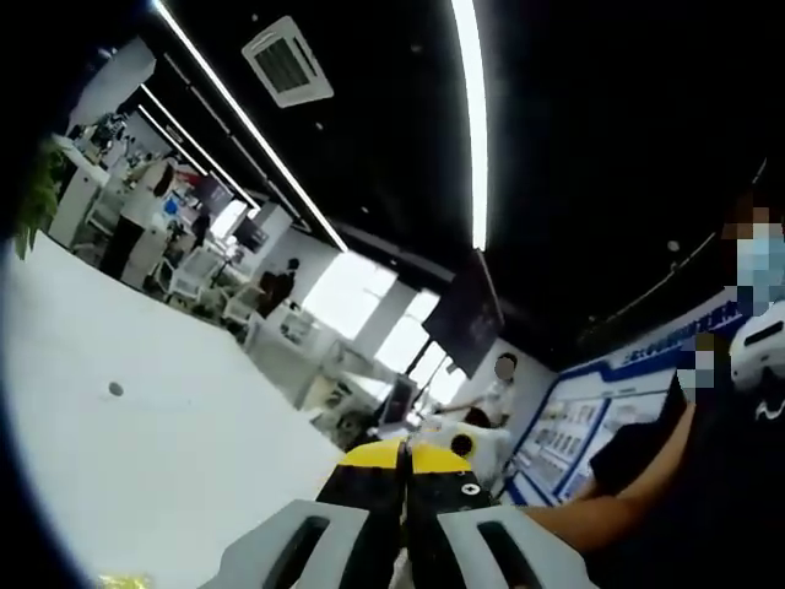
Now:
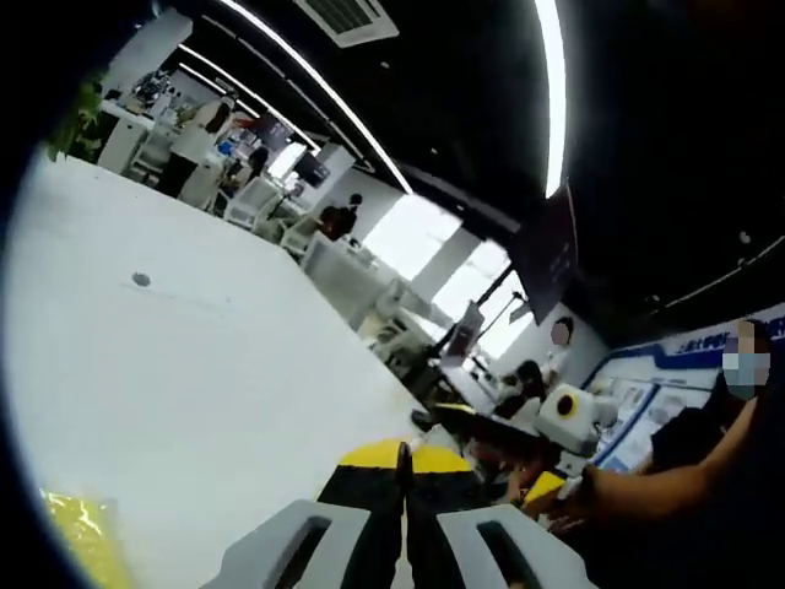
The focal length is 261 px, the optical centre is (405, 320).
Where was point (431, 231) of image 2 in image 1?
[368, 287]
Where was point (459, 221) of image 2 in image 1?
[394, 275]
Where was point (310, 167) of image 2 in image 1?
[249, 232]
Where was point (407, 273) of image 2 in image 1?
[348, 332]
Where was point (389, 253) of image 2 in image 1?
[329, 313]
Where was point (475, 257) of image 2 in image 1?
[412, 308]
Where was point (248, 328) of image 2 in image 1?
[210, 424]
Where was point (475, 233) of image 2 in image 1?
[410, 285]
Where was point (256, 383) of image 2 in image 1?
[227, 473]
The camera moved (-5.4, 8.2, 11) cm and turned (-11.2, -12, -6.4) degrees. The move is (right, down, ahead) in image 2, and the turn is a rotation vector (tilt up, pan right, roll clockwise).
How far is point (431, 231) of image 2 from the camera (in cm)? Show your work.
In image 1: (368, 287)
Lens distortion: small
Corrected for the turn = (368, 287) rotated by (11.2, 12, 6.4) degrees = (430, 232)
Parallax in x = 430 - 431 = -1 px, too small to triangulate
Depth: about 528.9 cm
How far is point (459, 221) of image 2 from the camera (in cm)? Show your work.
In image 1: (394, 275)
Lens distortion: small
Corrected for the turn = (394, 275) rotated by (11.2, 12, 6.4) degrees = (459, 221)
Parallax in x = 459 - 459 = 0 px, too small to triangulate
Depth: about 513.3 cm
